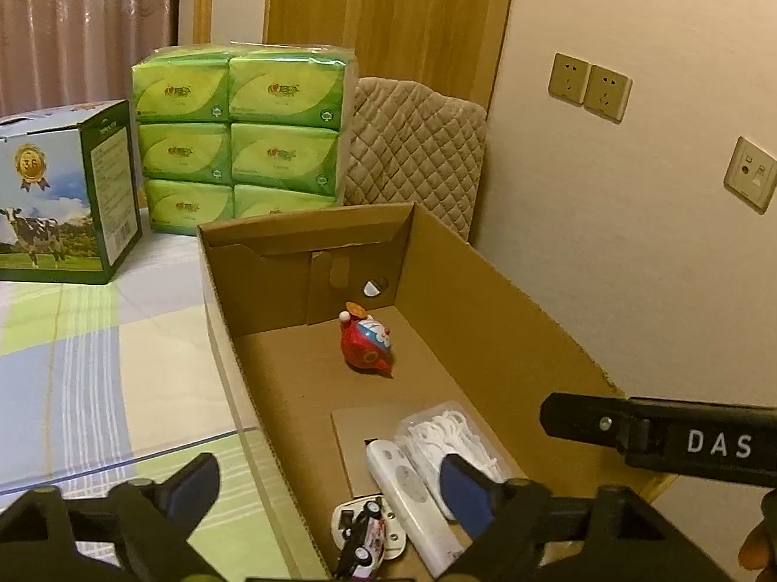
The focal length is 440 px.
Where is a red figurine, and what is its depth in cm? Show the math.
Pixel: (366, 345)
Edge pixels: (340, 339), (388, 336)
Size in the image = √((388 − 340)² + (339 − 336)²) = 48 px
True size ≈ 4.2 cm
Depth = focal length × true size / size in the image = 440 × 4.2 / 48 = 38.5 cm
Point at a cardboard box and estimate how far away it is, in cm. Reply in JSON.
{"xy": [471, 340], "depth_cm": 37.4}
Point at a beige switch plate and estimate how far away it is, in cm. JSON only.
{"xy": [608, 87], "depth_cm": 53.6}
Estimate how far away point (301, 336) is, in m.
0.438
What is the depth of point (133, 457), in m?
0.321
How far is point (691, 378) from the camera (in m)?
0.555
